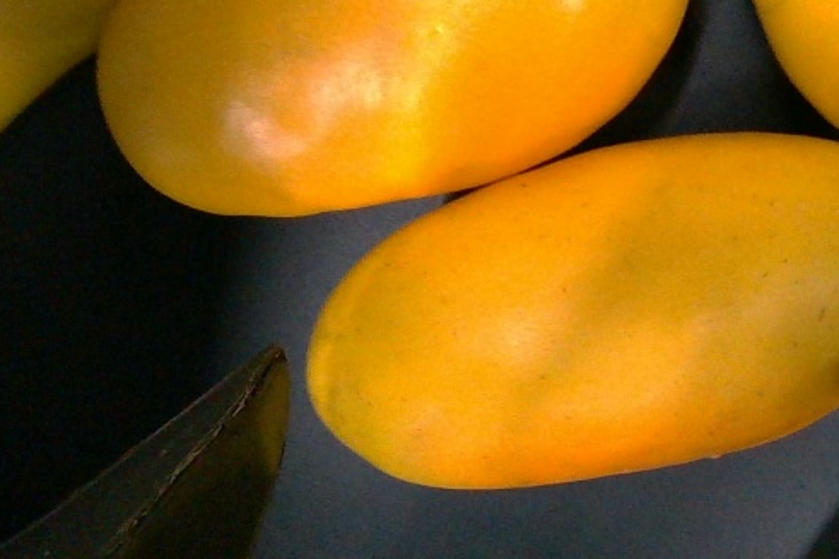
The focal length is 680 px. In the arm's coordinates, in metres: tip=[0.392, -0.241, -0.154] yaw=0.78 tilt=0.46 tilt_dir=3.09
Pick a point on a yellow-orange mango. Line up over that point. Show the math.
Yellow-orange mango: pixel (631, 308)
Where the gripper would land: (565, 376)
Gap right in the picture ≈ 0.009 m
Gap up in the picture ≈ 0.011 m
Picture right, in the arm's axes = (cos(yaw), sin(yaw)) = (cos(0.78), sin(0.78)) = (0.711, 0.703)
Picture up, in the arm's axes = (-sin(yaw), cos(yaw)) = (-0.703, 0.711)
Move = gap right × picture right + gap up × picture up = 0.009 × (0.711, 0.703) + 0.011 × (-0.703, 0.711) = (-0.001, 0.014) m
Goal = tip + move = (0.392, -0.241) + (-0.001, 0.014) = (0.391, -0.227) m
Length of the move = √((-0.001)² + 0.014²) = 0.014 m
Lined up before the move (within 0.02 m)? 0.014 < 0.02, so yes
